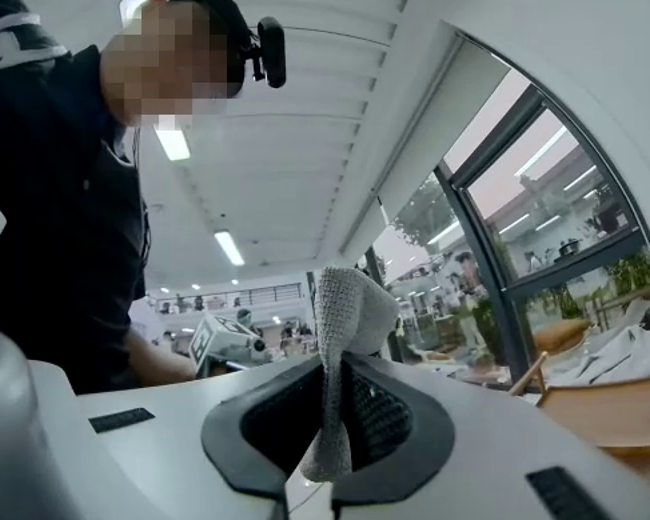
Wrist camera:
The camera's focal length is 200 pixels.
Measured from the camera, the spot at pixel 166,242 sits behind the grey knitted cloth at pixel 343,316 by 8 ft.
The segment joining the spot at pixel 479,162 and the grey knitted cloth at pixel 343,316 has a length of 5 ft.
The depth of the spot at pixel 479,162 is 3 ft.
